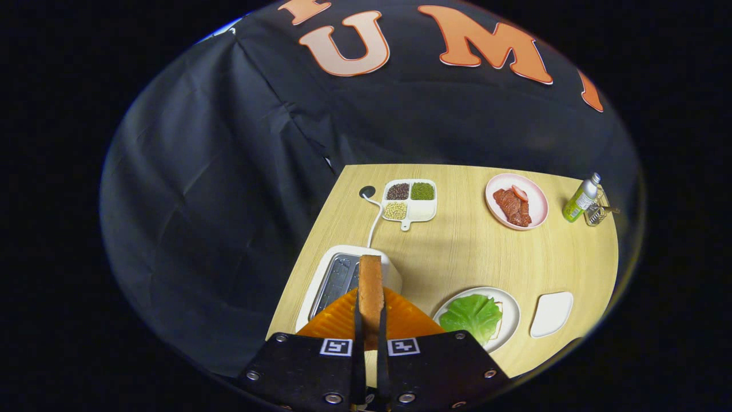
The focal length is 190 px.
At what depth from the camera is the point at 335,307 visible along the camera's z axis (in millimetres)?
107

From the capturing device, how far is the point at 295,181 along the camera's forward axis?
0.869m

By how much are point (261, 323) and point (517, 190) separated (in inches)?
48.70

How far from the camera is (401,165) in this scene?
671 mm

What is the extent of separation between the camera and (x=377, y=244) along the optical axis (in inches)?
19.06

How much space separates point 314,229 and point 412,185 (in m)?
0.348

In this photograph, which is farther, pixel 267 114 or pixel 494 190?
pixel 267 114

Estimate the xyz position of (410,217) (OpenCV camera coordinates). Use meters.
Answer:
(0.101, 0.010, 0.491)

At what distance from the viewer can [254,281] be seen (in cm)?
69.5

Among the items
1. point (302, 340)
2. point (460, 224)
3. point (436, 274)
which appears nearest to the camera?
point (302, 340)

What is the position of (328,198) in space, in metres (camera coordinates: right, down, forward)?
(-0.157, -0.064, 0.660)

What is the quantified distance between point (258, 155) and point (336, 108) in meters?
0.420

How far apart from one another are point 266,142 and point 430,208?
29.38 inches

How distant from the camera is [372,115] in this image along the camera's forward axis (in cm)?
64.9

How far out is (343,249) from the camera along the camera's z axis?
1.001ft

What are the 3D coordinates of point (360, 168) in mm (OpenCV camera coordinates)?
(-46, -206, 726)

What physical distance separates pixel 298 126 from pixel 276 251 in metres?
0.707

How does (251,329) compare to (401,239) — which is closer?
(401,239)

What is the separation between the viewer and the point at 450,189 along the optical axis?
536mm

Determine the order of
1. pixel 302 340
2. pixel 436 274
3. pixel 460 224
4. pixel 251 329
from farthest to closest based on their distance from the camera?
pixel 251 329, pixel 460 224, pixel 436 274, pixel 302 340

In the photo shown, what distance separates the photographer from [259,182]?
75.2cm

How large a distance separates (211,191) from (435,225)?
787 millimetres

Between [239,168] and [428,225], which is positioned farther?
[239,168]
